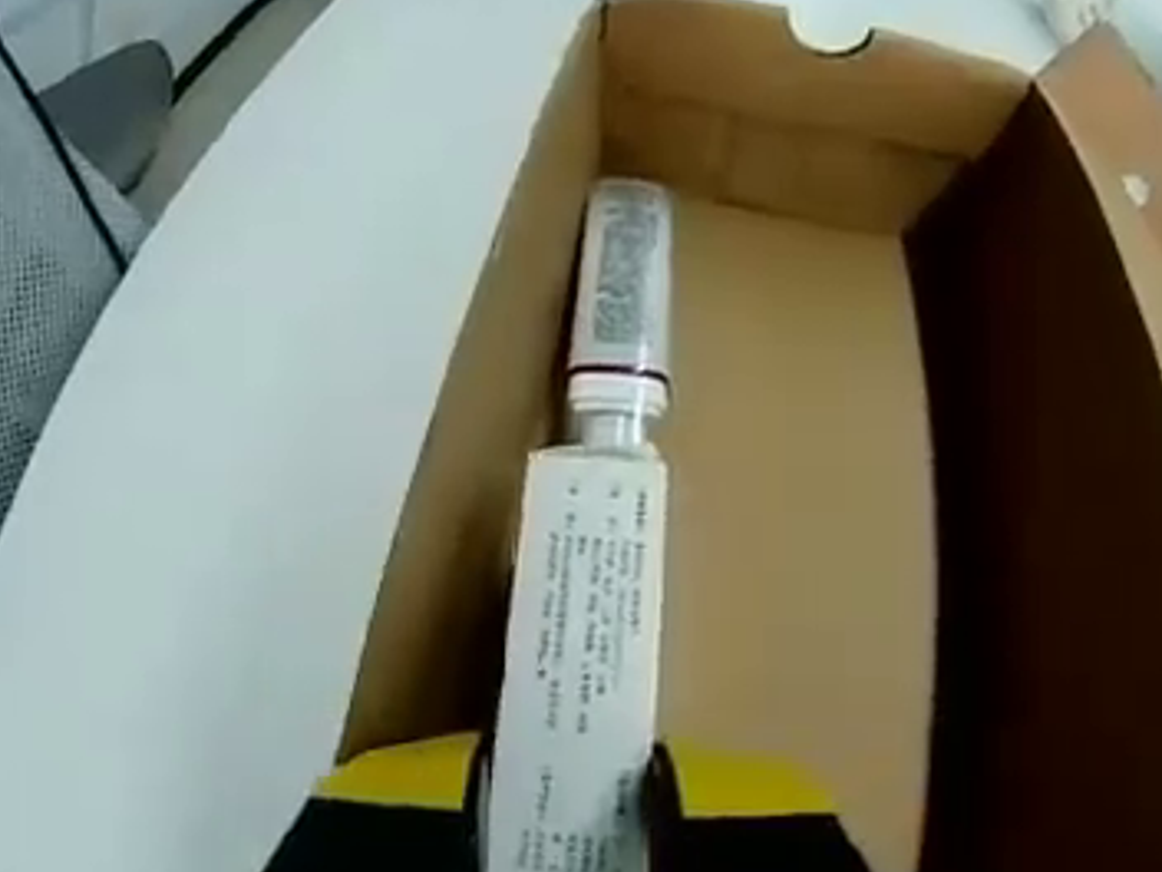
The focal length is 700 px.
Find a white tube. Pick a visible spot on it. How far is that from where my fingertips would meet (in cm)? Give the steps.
Where the fingertips would meet: at (629, 698), depth ≈ 12.8 cm
White tube: at (622, 289), depth ≈ 20.0 cm
Forward = object depth − fingertip depth = 20.0 − 12.8 = 7.2 cm
Right of the fingertips ≈ 0.3 cm
Down from the fingertips ≈ -9.2 cm
Total distance = √(forward² + right² + down²) = √(7.2² + 0.3² + (-9.2)²) = 11.7 cm
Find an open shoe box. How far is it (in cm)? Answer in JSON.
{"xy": [1127, 553], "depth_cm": 11.9}
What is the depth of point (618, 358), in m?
0.187
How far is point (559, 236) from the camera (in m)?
0.190
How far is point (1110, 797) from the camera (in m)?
0.098
